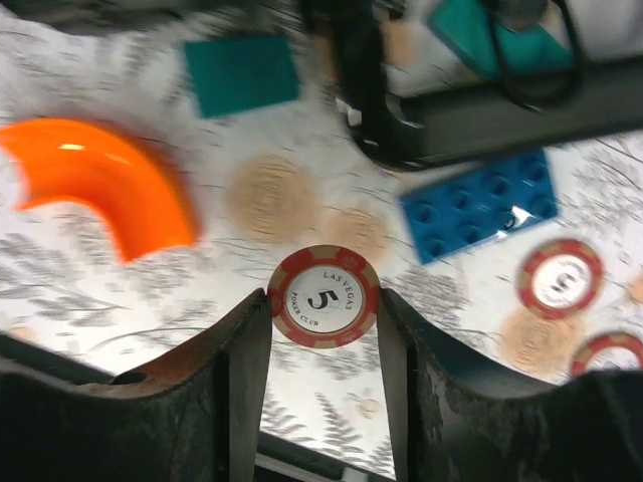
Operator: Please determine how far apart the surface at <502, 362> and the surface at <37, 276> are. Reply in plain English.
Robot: The segment joining the surface at <502, 362> and the surface at <37, 276> has a length of 8.9 inches.
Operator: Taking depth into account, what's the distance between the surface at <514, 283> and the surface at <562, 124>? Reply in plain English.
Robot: The surface at <562, 124> lies at a distance from the surface at <514, 283> of about 3.3 inches.
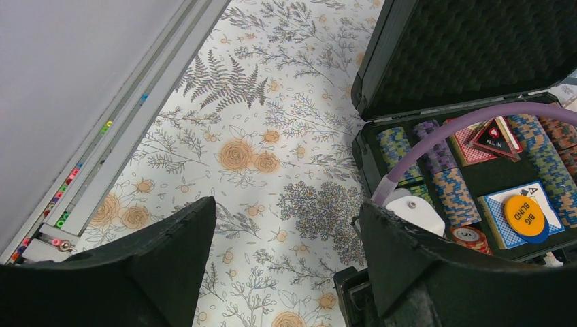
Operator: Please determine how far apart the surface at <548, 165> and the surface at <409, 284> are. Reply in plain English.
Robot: The segment joining the surface at <548, 165> and the surface at <409, 284> has a length of 16.8 inches.
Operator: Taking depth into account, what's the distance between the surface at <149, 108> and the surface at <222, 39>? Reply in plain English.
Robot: The surface at <222, 39> lies at a distance from the surface at <149, 108> of about 6.0 inches.
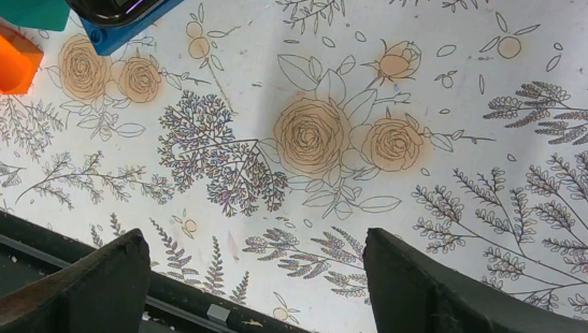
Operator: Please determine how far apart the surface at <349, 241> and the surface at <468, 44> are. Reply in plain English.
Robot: The segment joining the surface at <349, 241> and the surface at <468, 44> has a length of 4.3 inches.
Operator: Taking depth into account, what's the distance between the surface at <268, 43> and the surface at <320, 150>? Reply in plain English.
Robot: The surface at <320, 150> lies at a distance from the surface at <268, 43> of about 2.4 inches.
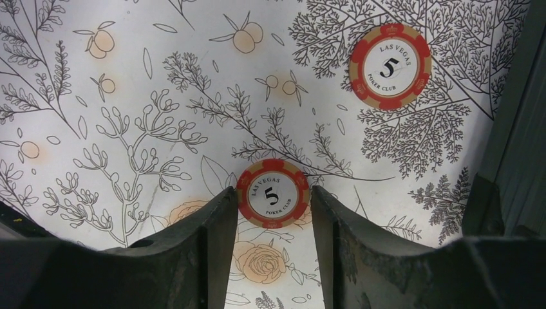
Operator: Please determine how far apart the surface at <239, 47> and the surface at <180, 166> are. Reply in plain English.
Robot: The segment joining the surface at <239, 47> and the surface at <180, 166> has a length of 2.6 inches.
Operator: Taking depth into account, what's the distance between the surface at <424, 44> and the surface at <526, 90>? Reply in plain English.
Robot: The surface at <526, 90> lies at a distance from the surface at <424, 44> of about 1.8 inches.
